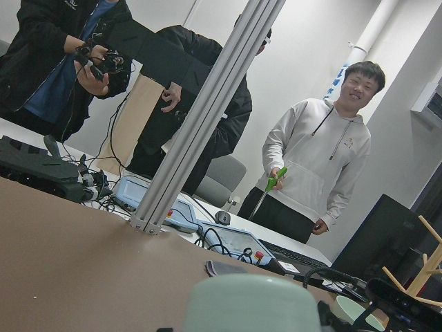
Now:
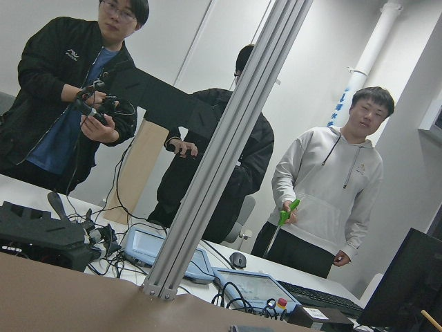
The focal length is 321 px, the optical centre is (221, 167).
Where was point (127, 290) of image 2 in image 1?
[115, 222]
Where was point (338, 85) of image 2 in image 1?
[338, 60]
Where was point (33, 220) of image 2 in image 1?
[31, 154]
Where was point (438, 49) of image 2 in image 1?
[440, 31]
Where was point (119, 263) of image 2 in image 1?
[110, 206]
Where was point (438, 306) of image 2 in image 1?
[402, 268]
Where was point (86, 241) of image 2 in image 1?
[80, 180]
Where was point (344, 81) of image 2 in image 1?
[343, 56]
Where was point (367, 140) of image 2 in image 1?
[358, 115]
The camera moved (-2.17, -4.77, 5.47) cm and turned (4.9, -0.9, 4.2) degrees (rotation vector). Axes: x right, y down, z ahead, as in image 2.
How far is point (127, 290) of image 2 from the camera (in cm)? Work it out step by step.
Same point in image 1: (115, 222)
Lens distortion: small
With the camera's turn undone = (115, 222) rotated by (-4.9, 0.9, -4.2) degrees = (124, 258)
Parallax in y = 258 - 290 = -32 px
Pixels from centre = 258 - 167 = 91 px
Depth = (focal length * move down - pixels from centre * move ahead) / parallax = (321 * (-4.77) - 91 * 5.47) / (-32) = (-1531.17 - 497.77) / (-32) = -2028.94 / (-32) = 63.4 cm
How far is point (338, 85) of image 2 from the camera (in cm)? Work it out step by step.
Same point in image 1: (338, 60)
Lens distortion: small
With the camera's turn undone = (338, 60) rotated by (-4.9, 0.9, -4.2) degrees = (334, 81)
Parallax in x = 334 - 338 = -4 px, too small to triangulate
Depth ≈ 289.0 cm
